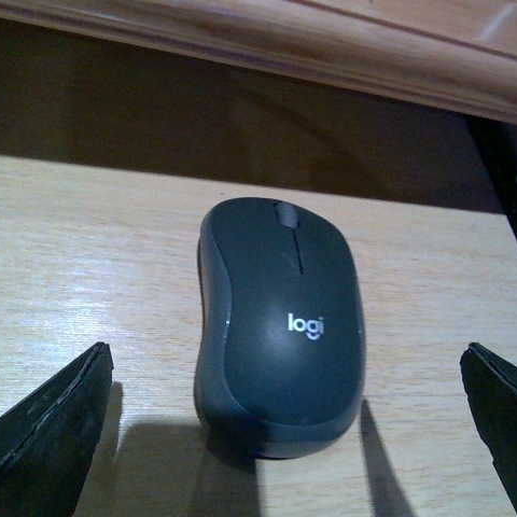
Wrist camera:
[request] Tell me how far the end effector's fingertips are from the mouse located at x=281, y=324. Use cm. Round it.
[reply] 2
